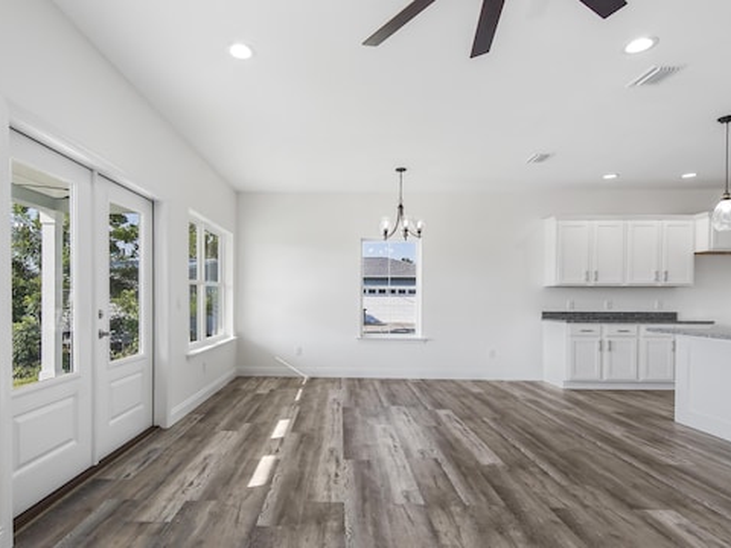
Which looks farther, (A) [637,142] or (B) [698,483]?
(A) [637,142]

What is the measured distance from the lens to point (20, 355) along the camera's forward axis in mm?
1986

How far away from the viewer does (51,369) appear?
2206mm

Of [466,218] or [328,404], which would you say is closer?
[328,404]

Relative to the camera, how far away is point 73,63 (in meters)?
2.17

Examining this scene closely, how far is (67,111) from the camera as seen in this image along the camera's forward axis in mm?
2131

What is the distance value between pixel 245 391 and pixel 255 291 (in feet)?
4.97

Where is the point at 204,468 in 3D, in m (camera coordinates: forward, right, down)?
(2.71, -1.11, 1.34)

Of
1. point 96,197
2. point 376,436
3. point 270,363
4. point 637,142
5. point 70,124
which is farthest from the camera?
point 270,363

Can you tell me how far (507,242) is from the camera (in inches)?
238

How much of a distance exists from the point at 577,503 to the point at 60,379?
3128 mm

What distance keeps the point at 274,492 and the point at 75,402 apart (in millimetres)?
1356

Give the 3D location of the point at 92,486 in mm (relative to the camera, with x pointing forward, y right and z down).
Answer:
(2370, -1694, 1315)

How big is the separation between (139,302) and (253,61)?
209 cm

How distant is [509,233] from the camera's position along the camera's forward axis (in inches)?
238

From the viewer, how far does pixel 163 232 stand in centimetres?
341

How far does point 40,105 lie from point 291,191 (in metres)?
3.91

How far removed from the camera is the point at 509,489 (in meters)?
2.62

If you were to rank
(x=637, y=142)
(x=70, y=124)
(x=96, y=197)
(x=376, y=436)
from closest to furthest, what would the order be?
(x=70, y=124)
(x=96, y=197)
(x=376, y=436)
(x=637, y=142)

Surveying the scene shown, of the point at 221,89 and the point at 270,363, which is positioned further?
the point at 270,363

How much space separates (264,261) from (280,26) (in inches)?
154

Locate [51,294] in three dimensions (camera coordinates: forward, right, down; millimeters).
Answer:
(2194, -1820, 119)

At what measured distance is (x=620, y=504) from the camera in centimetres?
251
